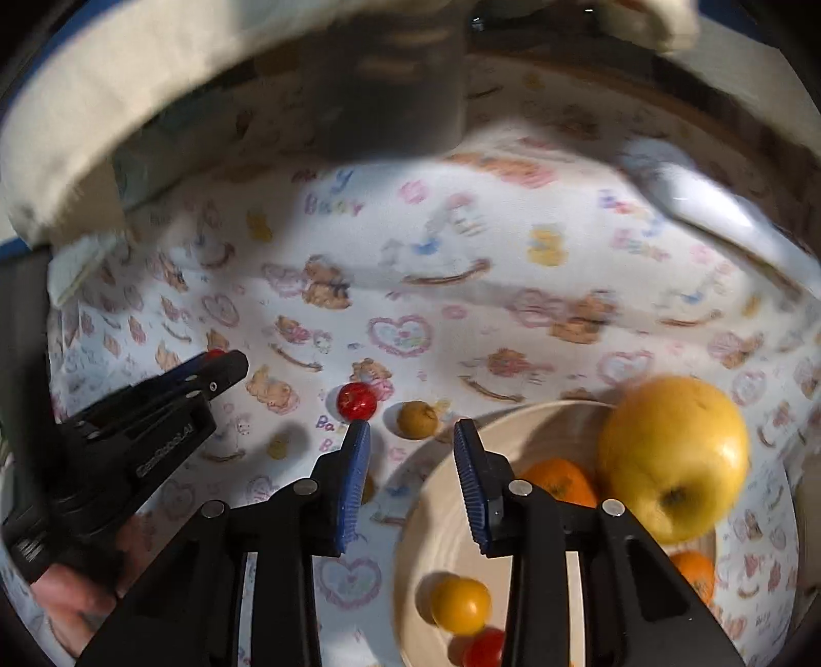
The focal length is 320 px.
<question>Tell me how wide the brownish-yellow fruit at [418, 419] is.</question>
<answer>~0.025 m.</answer>
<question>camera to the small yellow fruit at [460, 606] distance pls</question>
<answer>~0.100 m.</answer>
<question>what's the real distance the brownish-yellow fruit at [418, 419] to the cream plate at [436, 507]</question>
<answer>~0.053 m.</answer>
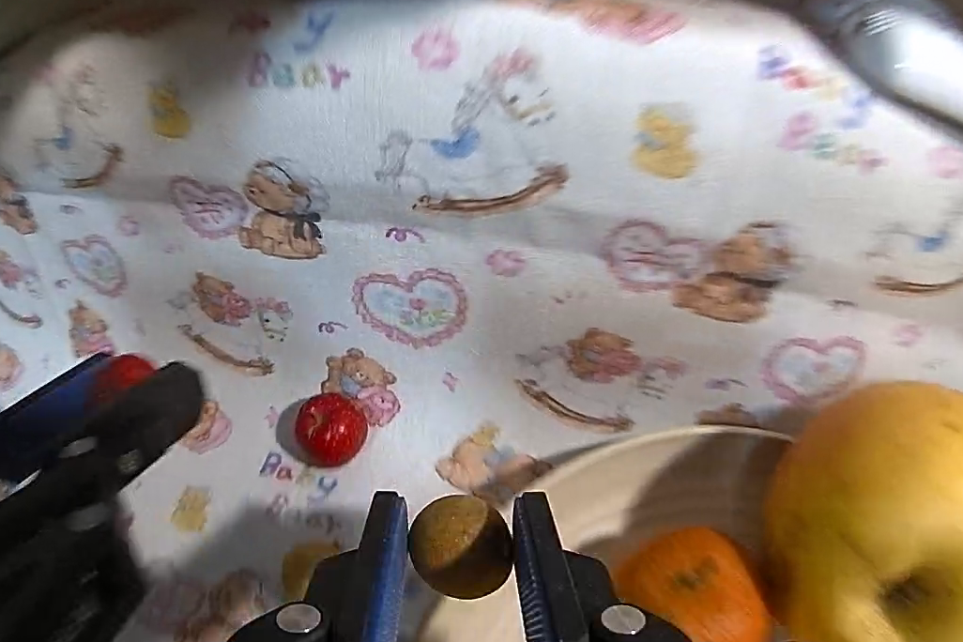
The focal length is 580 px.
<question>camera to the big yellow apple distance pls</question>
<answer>~0.096 m.</answer>
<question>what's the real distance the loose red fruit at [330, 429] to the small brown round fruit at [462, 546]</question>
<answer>~0.090 m.</answer>
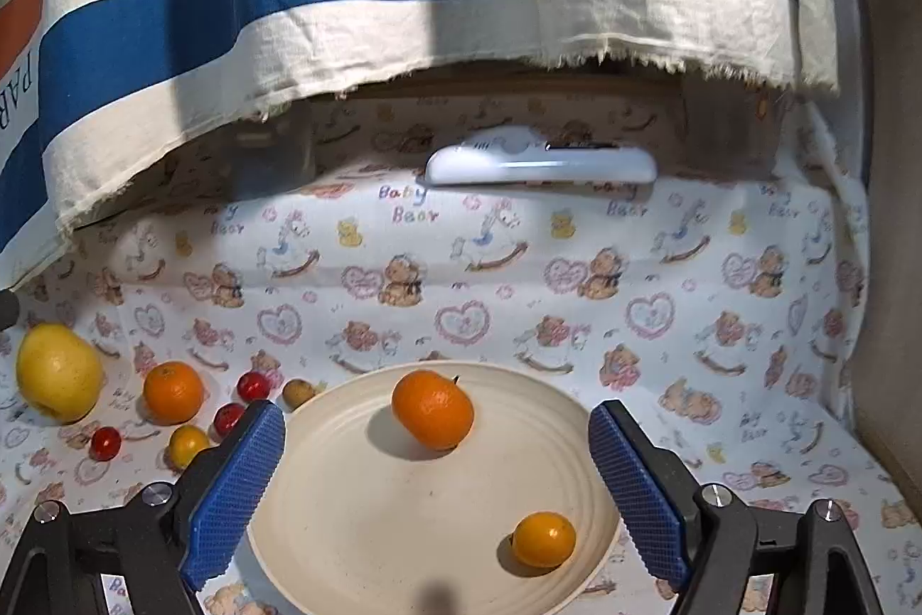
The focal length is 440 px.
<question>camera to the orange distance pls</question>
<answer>~0.230 m.</answer>
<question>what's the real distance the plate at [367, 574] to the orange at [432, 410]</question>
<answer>~0.095 m.</answer>
